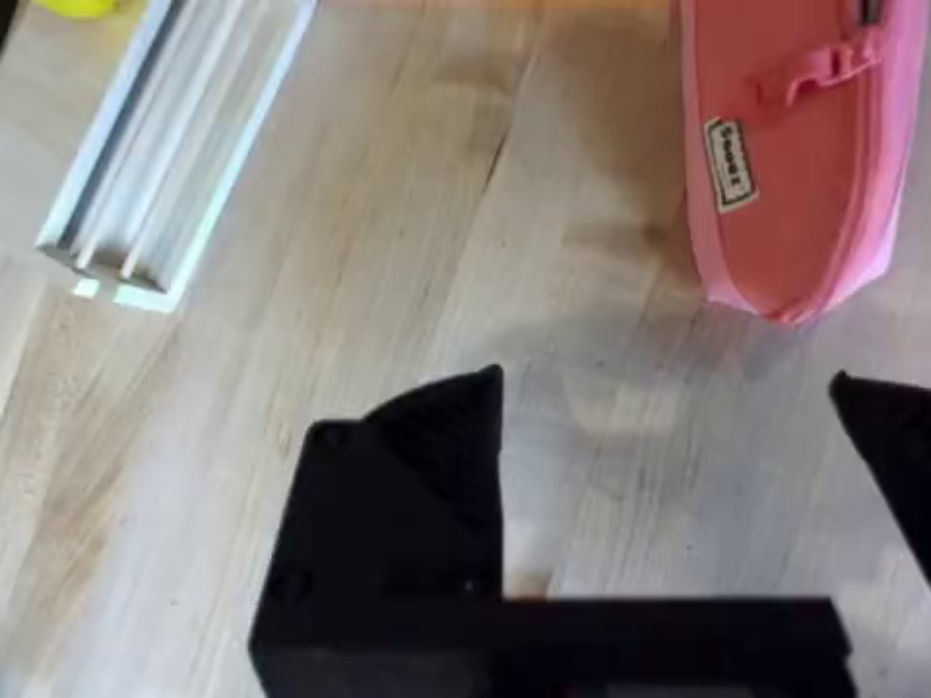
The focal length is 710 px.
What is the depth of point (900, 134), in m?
0.238
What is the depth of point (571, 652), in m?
0.091
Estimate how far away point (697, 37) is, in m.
0.278
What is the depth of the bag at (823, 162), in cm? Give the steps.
Physical size: about 8.1 cm
Endpoints: (685, 162), (906, 162)
Apparent size = 906 - 685 = 221 px
Depth = focal length * physical size / apparent size = 710 * 8.1 / 221 = 26.0 cm
